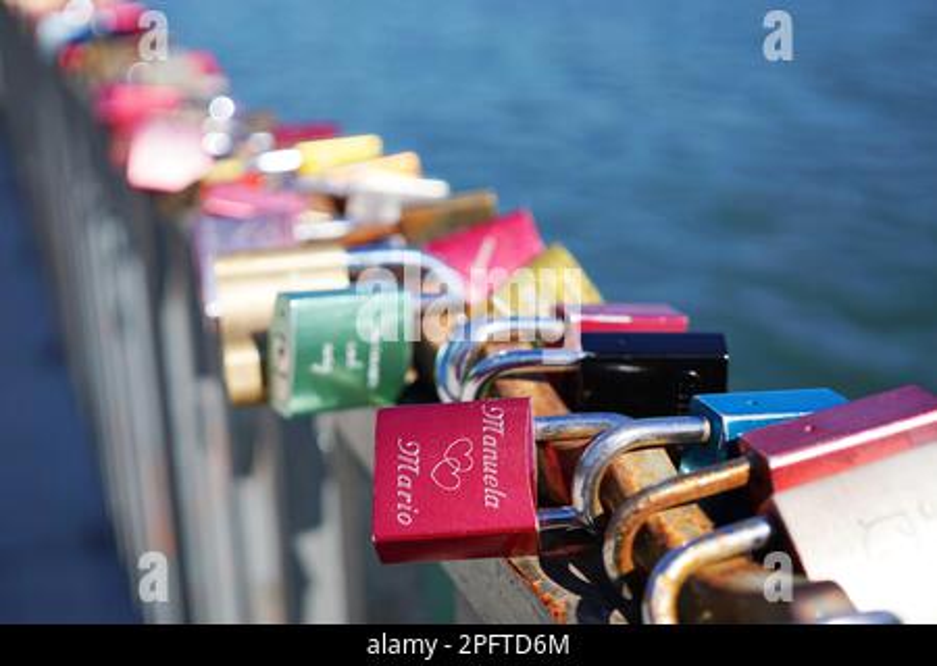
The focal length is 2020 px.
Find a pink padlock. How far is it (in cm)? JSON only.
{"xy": [469, 479], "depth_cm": 43.2}
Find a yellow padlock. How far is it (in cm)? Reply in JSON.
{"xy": [259, 300], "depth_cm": 58.1}
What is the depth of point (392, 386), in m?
0.551
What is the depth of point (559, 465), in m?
0.454
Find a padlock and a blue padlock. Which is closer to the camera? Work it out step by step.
Padlock: pixel (619, 371), depth ≈ 47.8 cm
Blue padlock: pixel (748, 417), depth ≈ 43.3 cm
Comparison: 43.3 < 47.8
Closer: blue padlock
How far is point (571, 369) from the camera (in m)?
0.493
